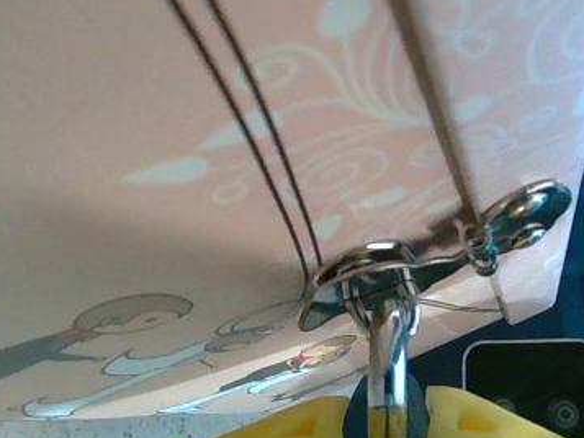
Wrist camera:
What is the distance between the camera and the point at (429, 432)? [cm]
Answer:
7.7 centimeters
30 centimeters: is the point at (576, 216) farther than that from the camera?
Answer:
Yep
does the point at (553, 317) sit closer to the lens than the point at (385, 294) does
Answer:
Nope
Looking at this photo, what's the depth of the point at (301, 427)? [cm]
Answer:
8.1 centimeters
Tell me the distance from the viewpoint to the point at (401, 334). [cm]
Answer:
7.3 centimeters
